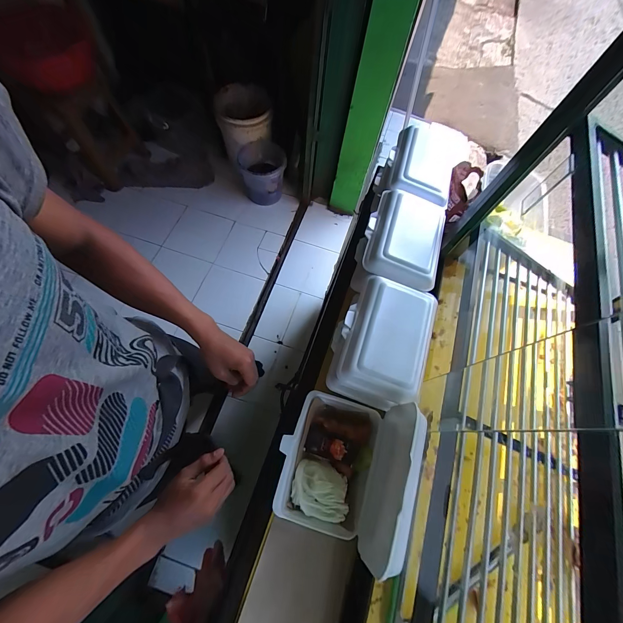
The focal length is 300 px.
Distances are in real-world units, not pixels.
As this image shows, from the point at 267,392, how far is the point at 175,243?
0.911 m

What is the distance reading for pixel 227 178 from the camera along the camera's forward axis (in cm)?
161.4

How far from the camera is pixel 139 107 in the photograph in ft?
5.000

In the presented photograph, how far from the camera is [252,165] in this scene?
1629mm

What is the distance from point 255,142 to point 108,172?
29.48 inches

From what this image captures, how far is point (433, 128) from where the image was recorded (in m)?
1.660

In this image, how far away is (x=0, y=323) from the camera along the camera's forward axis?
173 mm

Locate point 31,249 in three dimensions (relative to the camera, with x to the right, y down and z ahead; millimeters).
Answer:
(-189, -42, 200)

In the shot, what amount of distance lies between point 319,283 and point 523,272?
1.034 metres

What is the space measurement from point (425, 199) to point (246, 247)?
1.183 m

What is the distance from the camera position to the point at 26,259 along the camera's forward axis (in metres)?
0.195

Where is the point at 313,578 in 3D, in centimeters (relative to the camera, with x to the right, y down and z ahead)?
(0.3, 40.2, 44.6)

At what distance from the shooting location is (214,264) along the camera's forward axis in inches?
59.75

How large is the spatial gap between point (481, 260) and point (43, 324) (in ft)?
1.977

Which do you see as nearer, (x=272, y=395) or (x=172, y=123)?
(x=272, y=395)

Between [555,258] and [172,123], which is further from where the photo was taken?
[172,123]

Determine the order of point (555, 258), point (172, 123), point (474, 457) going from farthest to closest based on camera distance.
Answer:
point (172, 123)
point (555, 258)
point (474, 457)

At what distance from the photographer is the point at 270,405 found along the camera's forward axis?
4.165ft

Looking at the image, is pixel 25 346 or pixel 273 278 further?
pixel 273 278

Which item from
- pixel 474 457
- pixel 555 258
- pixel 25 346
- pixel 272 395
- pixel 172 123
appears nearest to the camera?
pixel 25 346

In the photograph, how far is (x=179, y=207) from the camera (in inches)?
63.60

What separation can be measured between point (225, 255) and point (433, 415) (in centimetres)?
133.8

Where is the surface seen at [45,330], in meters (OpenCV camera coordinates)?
(-0.181, 0.013, 0.201)
